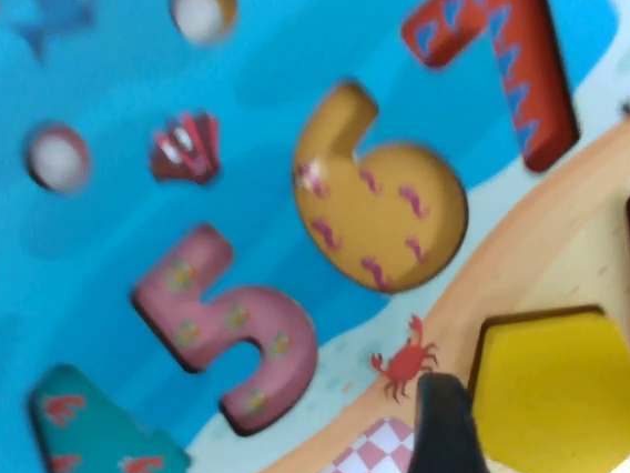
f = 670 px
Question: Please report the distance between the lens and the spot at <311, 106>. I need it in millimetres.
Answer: 129

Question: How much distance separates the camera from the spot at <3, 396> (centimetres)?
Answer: 13.8

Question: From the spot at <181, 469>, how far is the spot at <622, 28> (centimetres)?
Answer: 12.2

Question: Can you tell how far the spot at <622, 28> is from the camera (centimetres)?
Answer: 12.6

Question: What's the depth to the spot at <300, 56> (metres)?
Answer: 0.128

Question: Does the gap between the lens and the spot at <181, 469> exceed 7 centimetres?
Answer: yes

